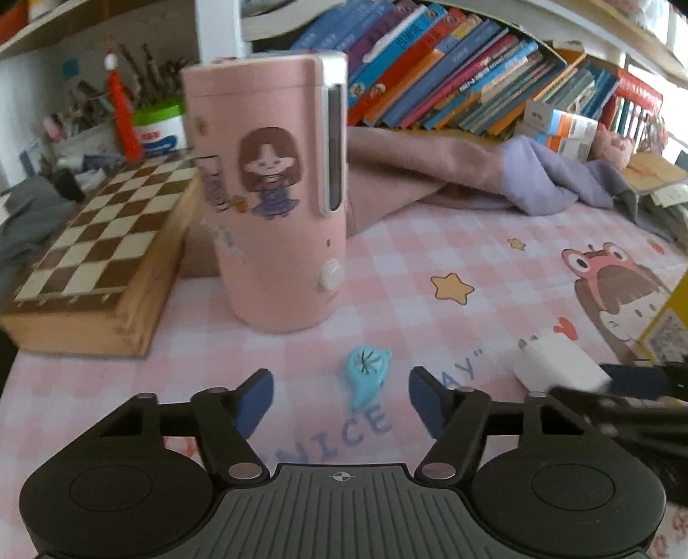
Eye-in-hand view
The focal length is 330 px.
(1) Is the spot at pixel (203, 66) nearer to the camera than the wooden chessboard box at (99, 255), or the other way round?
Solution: spot at pixel (203, 66)
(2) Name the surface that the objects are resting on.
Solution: A table with a pink-and-white checked cover
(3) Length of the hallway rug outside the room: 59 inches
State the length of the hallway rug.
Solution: 59 inches
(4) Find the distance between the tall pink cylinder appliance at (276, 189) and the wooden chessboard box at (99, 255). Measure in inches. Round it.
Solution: 6
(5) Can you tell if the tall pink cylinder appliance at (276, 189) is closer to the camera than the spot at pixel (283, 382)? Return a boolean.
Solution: true
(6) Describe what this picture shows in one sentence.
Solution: A black gripper reaches toward a small light-blue object on a pink checked cloth, with a pink appliance, a wooden chessboard box and a row of books behind it.
